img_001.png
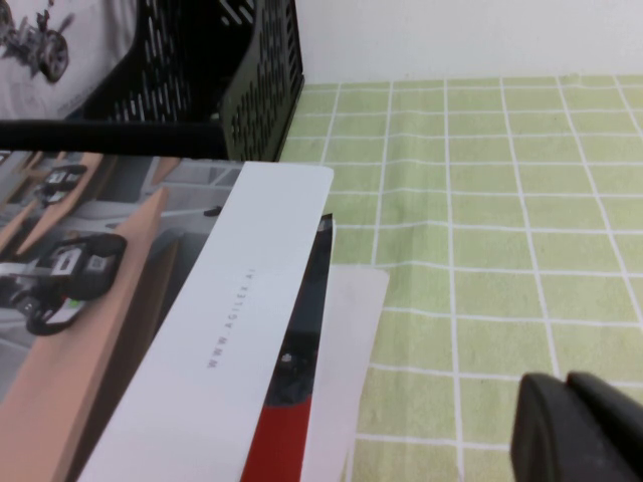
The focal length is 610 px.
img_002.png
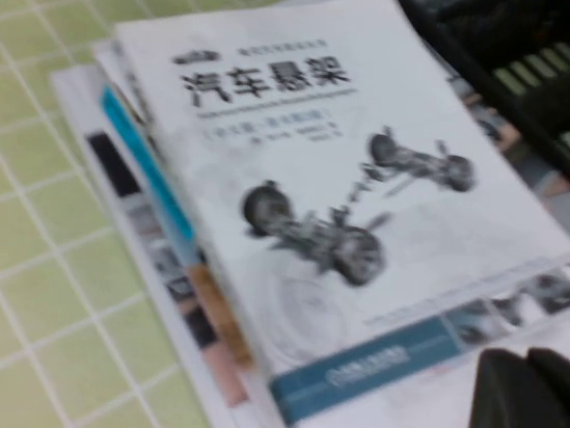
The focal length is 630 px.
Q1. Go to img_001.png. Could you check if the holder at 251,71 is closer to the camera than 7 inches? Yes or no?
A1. No

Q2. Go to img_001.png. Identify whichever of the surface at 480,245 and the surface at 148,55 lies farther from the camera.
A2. surface at 148,55

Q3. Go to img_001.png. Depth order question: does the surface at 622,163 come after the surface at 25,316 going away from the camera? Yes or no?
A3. Yes

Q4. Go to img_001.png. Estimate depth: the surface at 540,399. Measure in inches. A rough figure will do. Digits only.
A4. 4

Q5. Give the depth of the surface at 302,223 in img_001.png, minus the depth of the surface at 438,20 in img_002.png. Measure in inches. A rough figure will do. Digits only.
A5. -9

